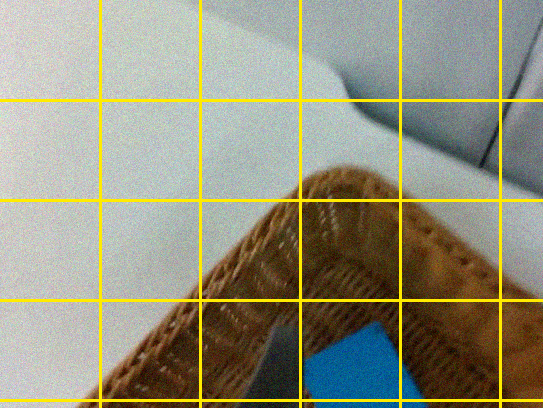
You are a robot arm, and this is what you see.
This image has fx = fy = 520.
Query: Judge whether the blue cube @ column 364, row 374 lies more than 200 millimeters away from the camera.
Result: yes
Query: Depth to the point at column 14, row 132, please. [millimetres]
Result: about 445 millimeters
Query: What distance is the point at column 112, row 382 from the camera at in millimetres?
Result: about 291 millimeters
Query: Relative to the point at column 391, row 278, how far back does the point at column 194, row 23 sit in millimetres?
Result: about 117 millimeters
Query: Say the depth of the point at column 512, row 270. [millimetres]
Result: about 333 millimeters
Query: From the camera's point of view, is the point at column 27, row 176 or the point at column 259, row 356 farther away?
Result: the point at column 27, row 176
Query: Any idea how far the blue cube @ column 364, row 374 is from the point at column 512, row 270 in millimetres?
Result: about 131 millimeters
